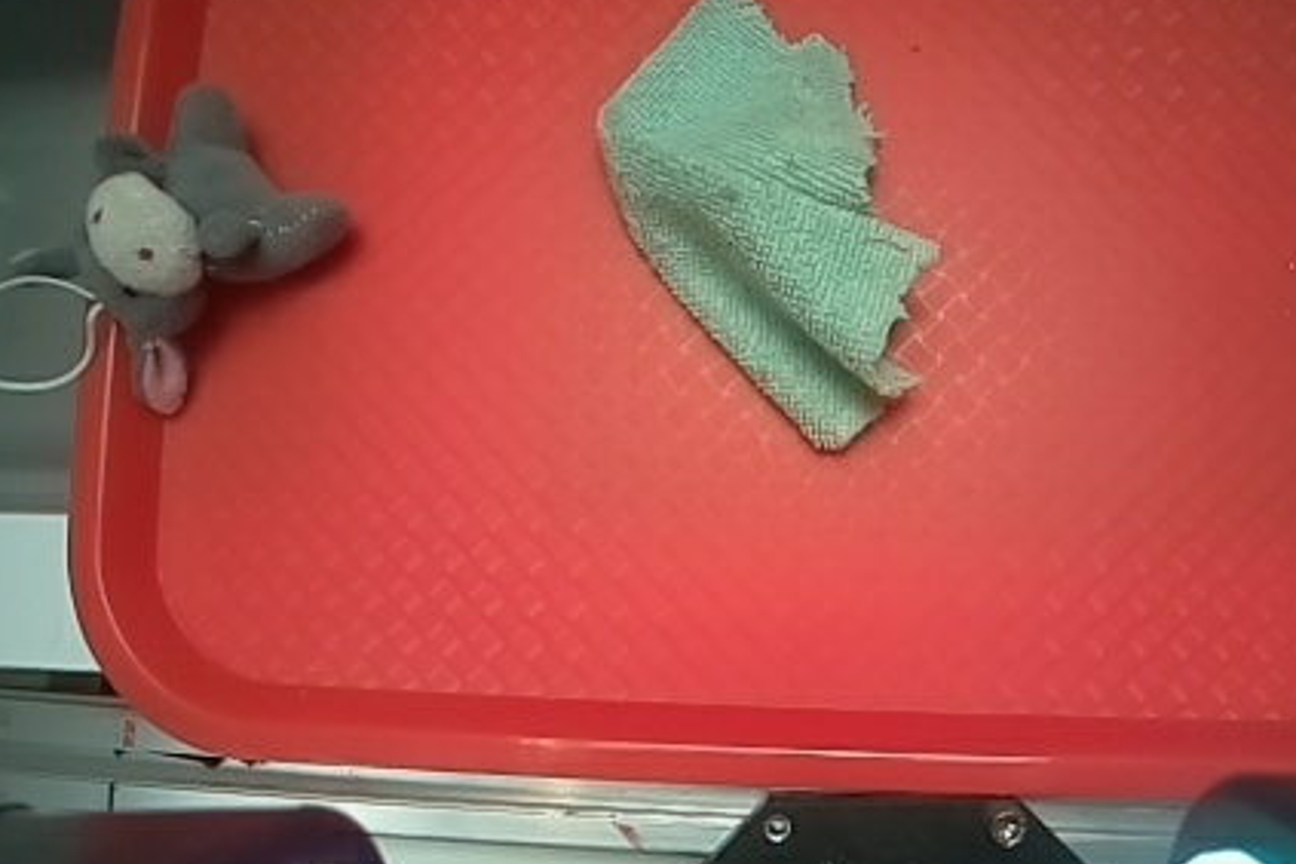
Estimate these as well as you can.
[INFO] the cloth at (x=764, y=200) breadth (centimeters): 6.9
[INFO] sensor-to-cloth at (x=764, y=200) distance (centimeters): 25.0
